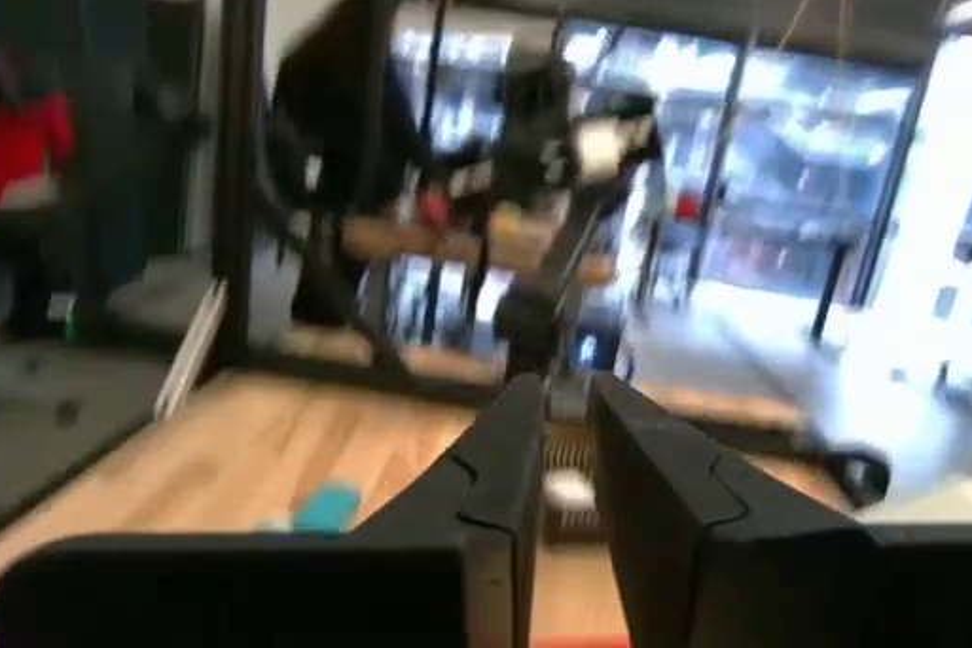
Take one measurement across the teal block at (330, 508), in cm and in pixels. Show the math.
Actual size ≈ 4.5 cm
Edge pixels: (300, 508), (357, 508)
Size in the image = 357 − 300 = 57 px
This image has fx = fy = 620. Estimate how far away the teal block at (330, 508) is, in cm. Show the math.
Depth = focal length × actual size ÷ size in the image = 620 × 4.5 ÷ 57 = 48.9 cm
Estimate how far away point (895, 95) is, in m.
3.904
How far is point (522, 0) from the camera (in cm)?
376.5
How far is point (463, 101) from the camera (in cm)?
387.2
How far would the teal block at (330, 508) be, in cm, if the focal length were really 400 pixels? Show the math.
Depth = focal length × actual size ÷ size in the image = 400 × 4.5 ÷ 57 = 31.6 cm
